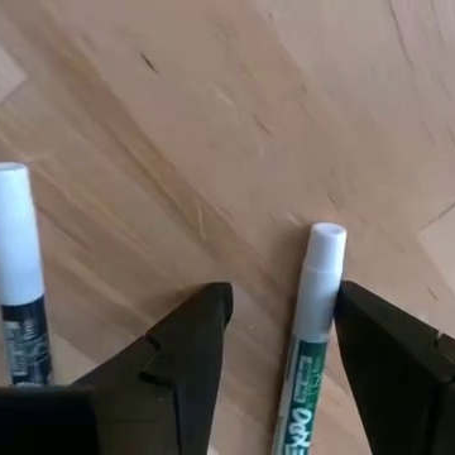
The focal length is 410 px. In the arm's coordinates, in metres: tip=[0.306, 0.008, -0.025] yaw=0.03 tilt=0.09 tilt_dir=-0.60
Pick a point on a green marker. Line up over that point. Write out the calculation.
Green marker: at (311, 331)
Where the gripper would land: (282, 298)
Offset right in the image ≈ 0.004 m
Offset up in the image ≈ 0.001 m
Image right, in the arm's axes = (cos(yaw), sin(yaw)) = (cos(0.03), sin(0.03)) = (1.000, 0.030)
Image up, in the arm's axes = (-sin(yaw), cos(yaw)) = (-0.030, 1.000)
Move = offset right * image right + offset up * image up = 0.004 * (1.000, 0.030) + 0.001 * (-0.030, 1.000) = (0.004, 0.001) m
New position = tip + move = (0.306, 0.008) + (0.004, 0.001) = (0.310, 0.009) m
Length of the move = sqrt(0.004^2 + 0.001^2) = 0.004 m
Lined up already (within 0.02 m)? 0.004 < 0.02, so yes
